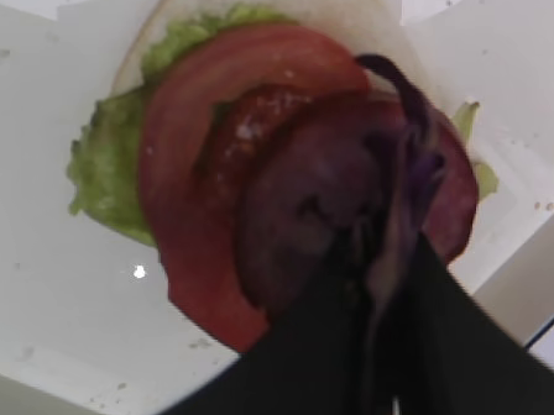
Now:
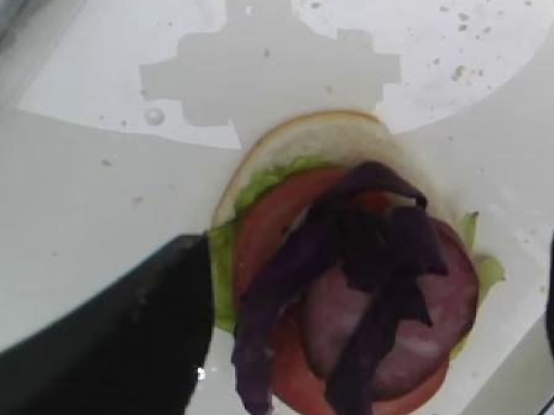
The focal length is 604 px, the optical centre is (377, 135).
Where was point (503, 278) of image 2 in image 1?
[495, 190]
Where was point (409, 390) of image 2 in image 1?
hidden
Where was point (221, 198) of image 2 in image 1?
[126, 58]
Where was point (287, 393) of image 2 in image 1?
[212, 322]
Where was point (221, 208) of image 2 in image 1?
[125, 70]
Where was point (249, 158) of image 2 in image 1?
[165, 1]
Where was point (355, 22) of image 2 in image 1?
out of view
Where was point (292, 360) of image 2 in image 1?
[220, 281]
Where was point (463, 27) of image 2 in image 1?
out of view
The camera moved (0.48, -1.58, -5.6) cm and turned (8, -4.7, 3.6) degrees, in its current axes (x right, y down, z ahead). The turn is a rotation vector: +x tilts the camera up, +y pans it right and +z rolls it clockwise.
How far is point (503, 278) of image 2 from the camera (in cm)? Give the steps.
Match in image 1: (495, 190)
Lens distortion: small
Without the rotation = (495, 190) rotated by (-8, 4.7, -3.6) degrees = (557, 269)
Parallax in x = 557 - 503 = 54 px
Pixels from centre = 557 - 377 = 180 px
Depth = (focal length · move right - pixels from centre · move ahead) / parallax = (604 · 0.48 - 180 · (-5.6)) / 54 = (289.92 - (-1008)) / 54 = 1297.92 / 54 = 24.0 cm
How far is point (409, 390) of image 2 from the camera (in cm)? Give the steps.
Match in image 1: hidden, so can't triangulate
Estimated depth ≈ 19.7 cm
